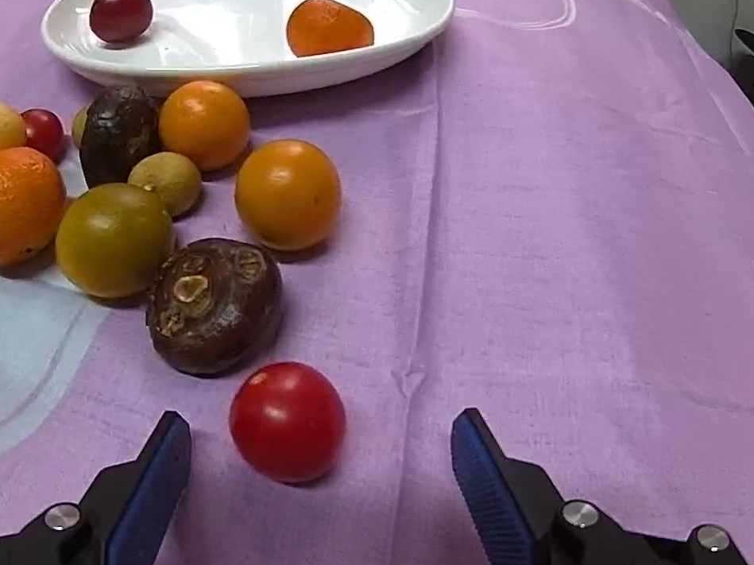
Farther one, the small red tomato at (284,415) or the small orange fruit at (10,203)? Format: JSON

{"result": "small orange fruit"}

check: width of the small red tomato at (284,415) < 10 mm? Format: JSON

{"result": false}

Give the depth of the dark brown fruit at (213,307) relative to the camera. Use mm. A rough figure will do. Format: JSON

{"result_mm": 132}

